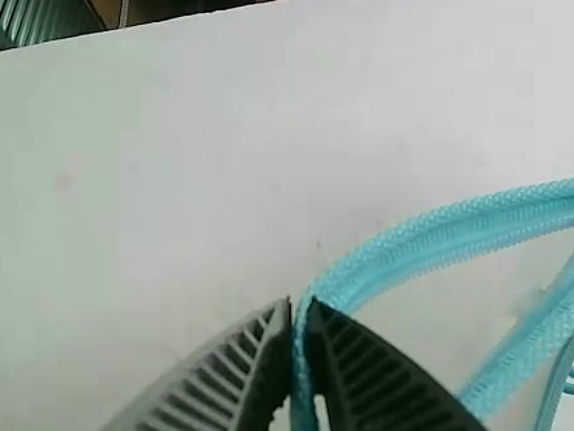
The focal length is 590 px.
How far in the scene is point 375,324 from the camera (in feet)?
1.059

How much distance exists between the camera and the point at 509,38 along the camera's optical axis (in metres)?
0.400

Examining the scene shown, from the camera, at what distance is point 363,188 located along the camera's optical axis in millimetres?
364

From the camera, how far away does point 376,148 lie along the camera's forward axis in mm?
376

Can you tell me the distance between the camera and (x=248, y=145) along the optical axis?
395 mm

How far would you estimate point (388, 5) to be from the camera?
43.3 centimetres

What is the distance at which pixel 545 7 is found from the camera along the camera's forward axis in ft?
1.334

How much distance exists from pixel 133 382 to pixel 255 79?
21.7 cm

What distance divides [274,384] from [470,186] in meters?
0.272

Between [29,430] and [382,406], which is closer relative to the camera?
[382,406]

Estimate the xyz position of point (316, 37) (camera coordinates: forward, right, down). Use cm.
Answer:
(43.1, 2.2, -13.2)

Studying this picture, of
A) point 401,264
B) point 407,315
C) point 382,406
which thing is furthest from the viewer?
point 407,315

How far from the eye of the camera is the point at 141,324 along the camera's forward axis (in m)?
0.348

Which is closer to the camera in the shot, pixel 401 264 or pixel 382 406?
pixel 382 406

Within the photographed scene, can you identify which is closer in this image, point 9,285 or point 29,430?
point 29,430

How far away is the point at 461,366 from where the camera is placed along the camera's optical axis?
0.304 metres

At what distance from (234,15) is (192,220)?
178 millimetres

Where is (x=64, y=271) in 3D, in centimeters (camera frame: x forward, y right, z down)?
(37.4, -13.6, 3.4)

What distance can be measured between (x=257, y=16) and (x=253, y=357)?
387 mm

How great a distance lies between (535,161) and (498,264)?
0.074 m

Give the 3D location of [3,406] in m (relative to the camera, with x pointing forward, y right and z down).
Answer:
(0.339, -0.154, 0.104)

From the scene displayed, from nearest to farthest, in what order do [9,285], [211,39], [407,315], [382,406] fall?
[382,406]
[407,315]
[9,285]
[211,39]
